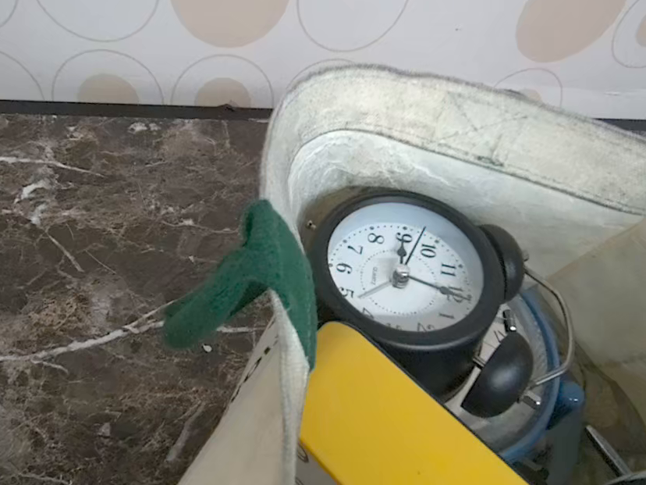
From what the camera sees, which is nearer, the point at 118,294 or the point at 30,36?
the point at 118,294

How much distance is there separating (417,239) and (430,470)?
3.48 inches

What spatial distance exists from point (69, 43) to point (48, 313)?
0.237m

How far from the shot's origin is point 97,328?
353mm

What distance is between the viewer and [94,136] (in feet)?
1.462

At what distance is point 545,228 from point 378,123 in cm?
9.9

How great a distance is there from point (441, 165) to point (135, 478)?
0.246m

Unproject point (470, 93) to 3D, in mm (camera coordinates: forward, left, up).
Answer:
(226, -59, 58)

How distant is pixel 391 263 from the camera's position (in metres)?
0.210

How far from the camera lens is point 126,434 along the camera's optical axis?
1.050 feet

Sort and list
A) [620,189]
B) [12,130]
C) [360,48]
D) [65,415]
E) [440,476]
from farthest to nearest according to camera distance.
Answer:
[360,48], [12,130], [65,415], [620,189], [440,476]

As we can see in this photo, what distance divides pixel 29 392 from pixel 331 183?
0.241 meters

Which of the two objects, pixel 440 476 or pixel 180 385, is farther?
pixel 180 385

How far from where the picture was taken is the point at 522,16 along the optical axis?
1.756ft

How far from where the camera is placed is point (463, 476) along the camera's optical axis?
158 mm

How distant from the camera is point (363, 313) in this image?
0.195 meters

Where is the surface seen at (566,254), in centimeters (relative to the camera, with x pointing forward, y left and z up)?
(27.3, -11.9, -0.6)

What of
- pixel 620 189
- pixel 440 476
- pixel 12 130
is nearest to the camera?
pixel 440 476

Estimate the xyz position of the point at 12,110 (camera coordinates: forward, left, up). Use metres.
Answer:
(0.445, 0.279, 0.110)

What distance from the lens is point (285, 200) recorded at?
0.187m

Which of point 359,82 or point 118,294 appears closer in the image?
point 359,82

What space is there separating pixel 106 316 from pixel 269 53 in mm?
282

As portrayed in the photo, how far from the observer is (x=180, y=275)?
39.1 centimetres
